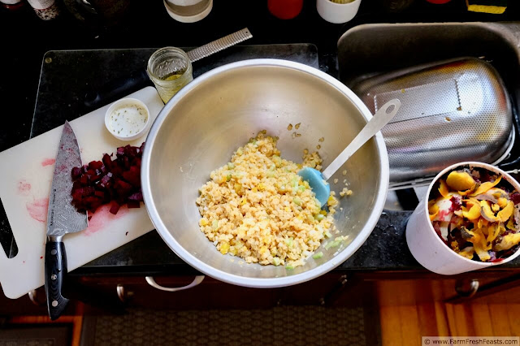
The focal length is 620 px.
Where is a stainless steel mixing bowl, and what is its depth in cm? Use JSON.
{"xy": [229, 127], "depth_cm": 105.1}
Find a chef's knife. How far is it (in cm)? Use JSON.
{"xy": [61, 220], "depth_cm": 98.6}
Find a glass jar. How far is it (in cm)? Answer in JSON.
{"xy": [169, 71], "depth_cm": 105.4}
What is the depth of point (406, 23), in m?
1.15
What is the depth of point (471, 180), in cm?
90.8
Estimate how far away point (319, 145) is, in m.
1.04
